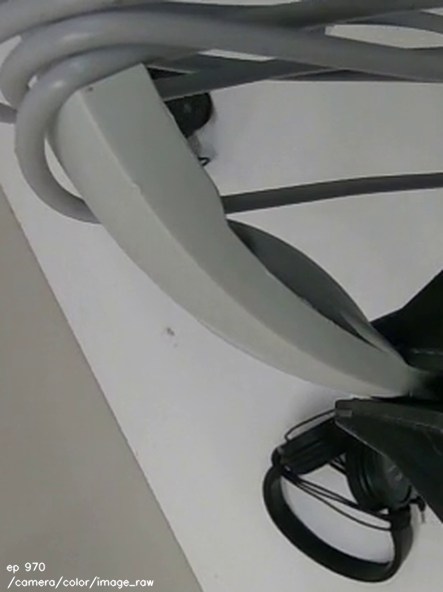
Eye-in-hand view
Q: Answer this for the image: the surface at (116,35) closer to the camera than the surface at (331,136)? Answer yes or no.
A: yes
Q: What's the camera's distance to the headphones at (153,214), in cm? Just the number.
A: 8.4
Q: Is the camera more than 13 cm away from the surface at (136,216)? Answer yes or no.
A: no
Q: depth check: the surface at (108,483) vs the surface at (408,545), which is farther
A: surface at (108,483)
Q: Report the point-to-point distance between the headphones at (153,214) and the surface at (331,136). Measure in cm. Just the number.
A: 48.6
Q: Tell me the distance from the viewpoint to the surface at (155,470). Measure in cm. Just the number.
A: 76.1
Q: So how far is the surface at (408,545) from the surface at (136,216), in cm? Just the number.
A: 53.6
